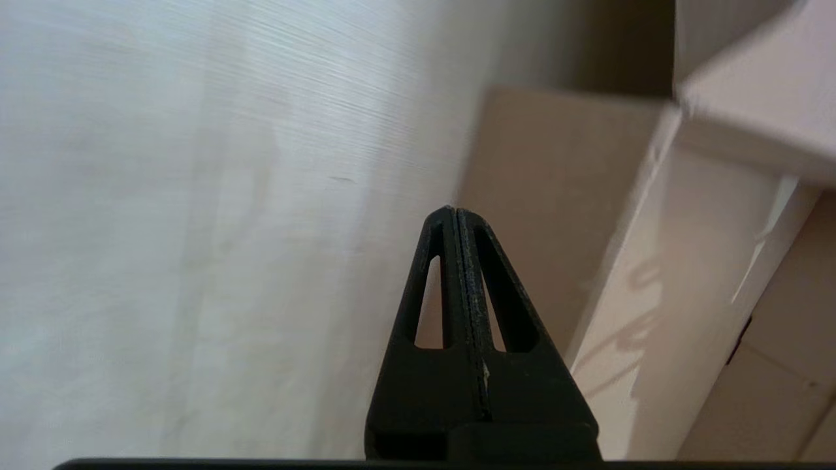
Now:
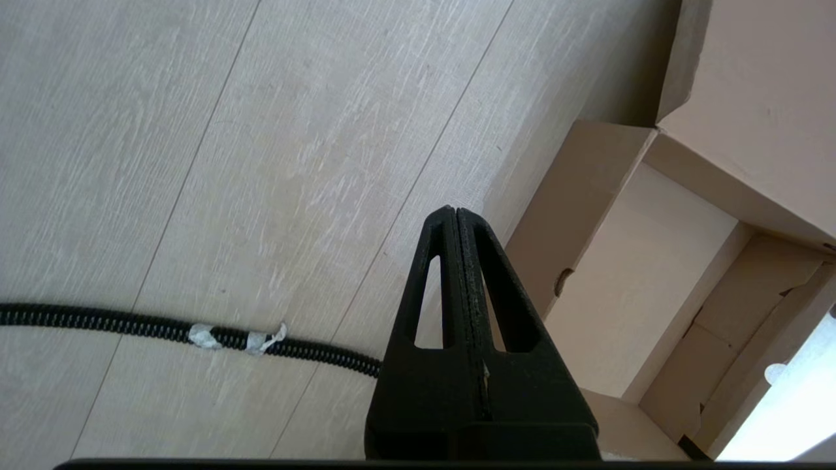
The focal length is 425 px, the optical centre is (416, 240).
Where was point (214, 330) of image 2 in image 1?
out of view
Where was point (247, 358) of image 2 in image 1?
out of view
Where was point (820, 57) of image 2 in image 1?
out of view
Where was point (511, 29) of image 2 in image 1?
out of view
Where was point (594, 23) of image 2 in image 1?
out of view
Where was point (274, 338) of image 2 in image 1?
out of view
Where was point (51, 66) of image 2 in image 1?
out of view
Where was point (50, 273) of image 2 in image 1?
out of view
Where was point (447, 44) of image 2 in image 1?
out of view
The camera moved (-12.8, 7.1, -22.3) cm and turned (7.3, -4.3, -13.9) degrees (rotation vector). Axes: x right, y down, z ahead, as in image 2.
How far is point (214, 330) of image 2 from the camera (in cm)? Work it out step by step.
Match in image 1: out of view, so can't triangulate
Estimated depth ~ 43.1 cm
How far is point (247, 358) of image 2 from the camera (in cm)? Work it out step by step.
Match in image 1: out of view, so can't triangulate
Estimated depth ~ 45.6 cm
